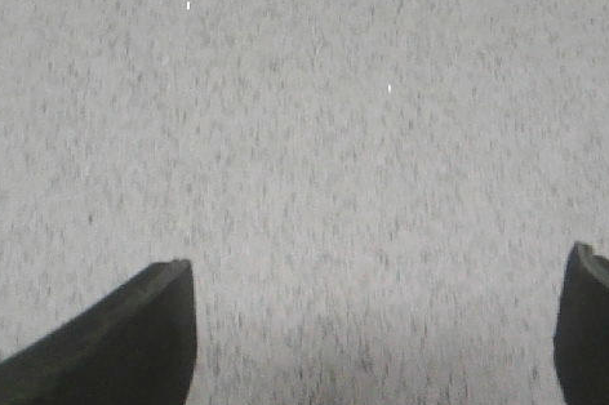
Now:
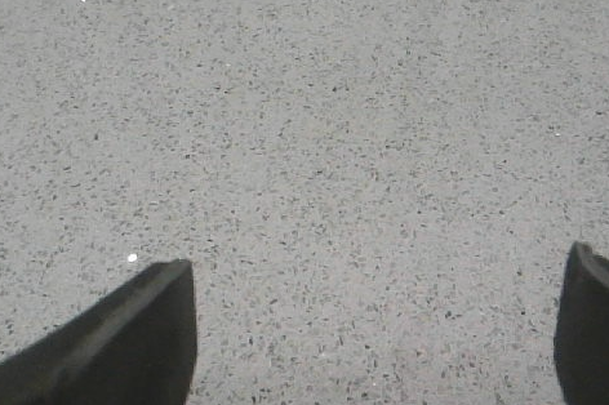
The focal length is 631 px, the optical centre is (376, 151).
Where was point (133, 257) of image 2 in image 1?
hidden
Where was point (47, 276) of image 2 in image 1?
hidden
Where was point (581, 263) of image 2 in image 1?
on the gripper
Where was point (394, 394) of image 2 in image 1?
out of view
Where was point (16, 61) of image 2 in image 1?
[1, 131]
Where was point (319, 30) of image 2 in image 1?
[324, 86]
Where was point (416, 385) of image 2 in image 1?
out of view
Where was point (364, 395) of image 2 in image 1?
out of view
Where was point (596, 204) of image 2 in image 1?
out of view
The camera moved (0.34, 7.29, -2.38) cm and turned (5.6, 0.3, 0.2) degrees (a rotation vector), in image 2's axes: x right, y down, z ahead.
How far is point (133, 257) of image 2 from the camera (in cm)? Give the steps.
Same point in image 1: hidden, so can't triangulate
Estimated depth ≈ 28.7 cm
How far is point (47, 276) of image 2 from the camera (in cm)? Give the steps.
Same point in image 1: hidden, so can't triangulate
Estimated depth ≈ 27.9 cm
